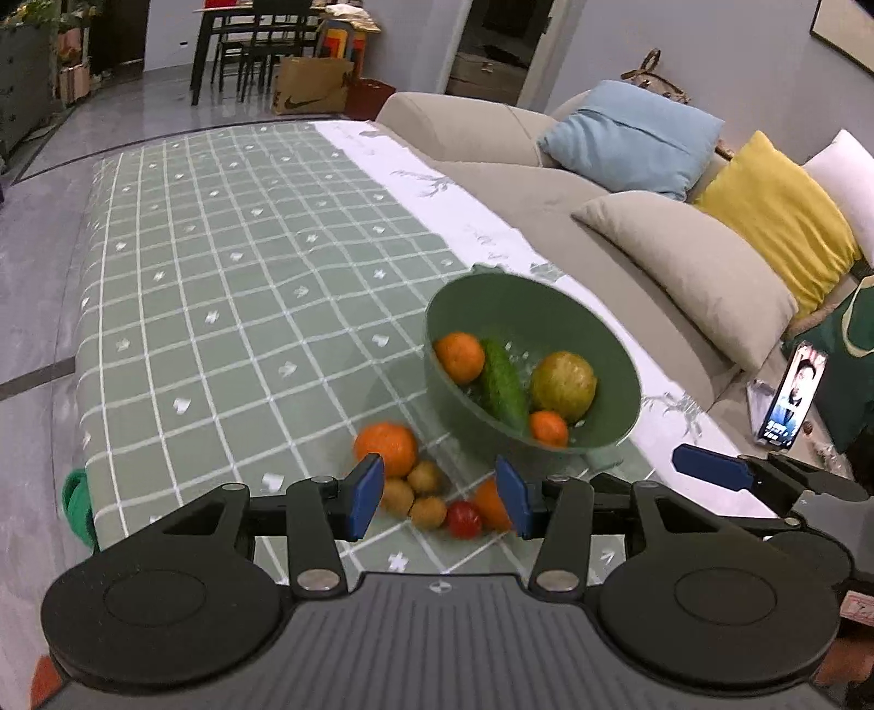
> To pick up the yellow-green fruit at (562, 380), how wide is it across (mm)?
About 59mm
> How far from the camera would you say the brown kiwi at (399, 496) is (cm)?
About 27.3cm
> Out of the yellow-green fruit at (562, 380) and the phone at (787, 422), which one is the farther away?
The phone
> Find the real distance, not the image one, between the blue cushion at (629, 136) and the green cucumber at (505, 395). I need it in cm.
About 97.9cm
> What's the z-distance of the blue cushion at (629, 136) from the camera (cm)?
About 89.5cm
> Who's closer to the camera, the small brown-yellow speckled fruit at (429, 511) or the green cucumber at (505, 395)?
The small brown-yellow speckled fruit
